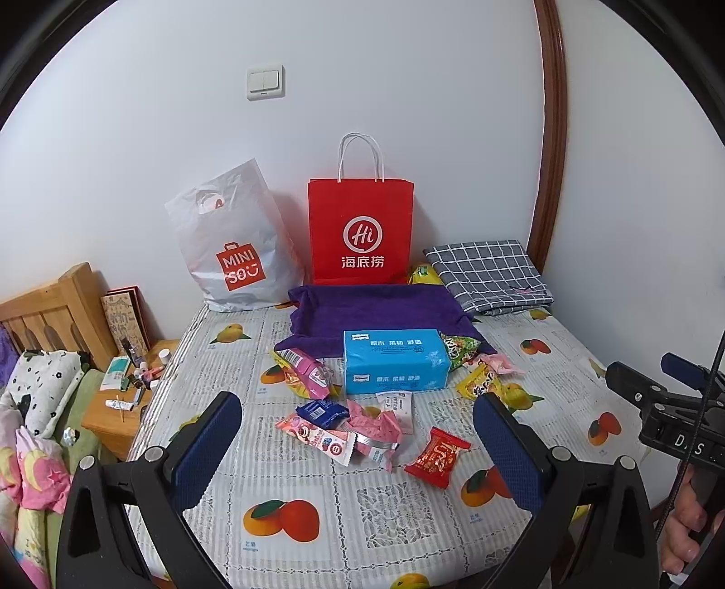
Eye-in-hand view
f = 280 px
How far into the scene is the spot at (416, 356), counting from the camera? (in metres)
Roughly 0.387 metres
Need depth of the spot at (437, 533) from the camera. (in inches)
Roughly 8.5 inches
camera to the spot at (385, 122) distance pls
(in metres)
Roughly 0.539 metres
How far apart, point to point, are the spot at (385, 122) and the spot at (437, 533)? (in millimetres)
Roughly 752 millimetres
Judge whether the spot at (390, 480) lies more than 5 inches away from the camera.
Yes
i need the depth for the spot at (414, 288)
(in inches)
Roughly 25.1 inches
